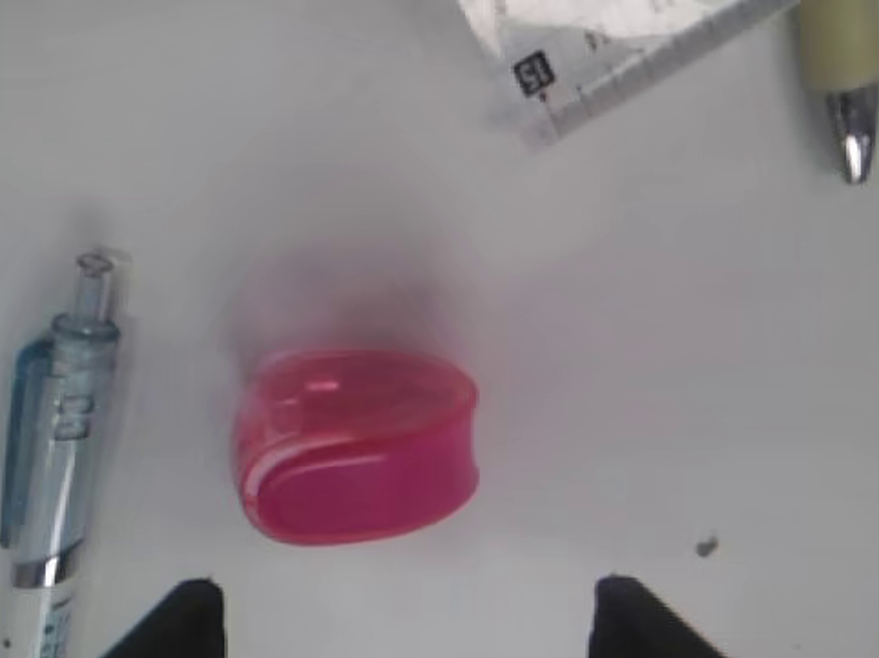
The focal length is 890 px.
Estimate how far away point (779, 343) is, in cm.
16.1
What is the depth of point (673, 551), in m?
0.181
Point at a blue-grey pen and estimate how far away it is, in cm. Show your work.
Position in the image: (61, 390)
Opposite edges: (4, 487), (91, 500)
Apparent size = √((91 - 4)² + (500 - 487)²) = 88 px
True size ≈ 1.5 cm
Depth = focal length × true size / apparent size = 890 × 1.5 / 88 = 15.2 cm
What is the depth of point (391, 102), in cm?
14.1
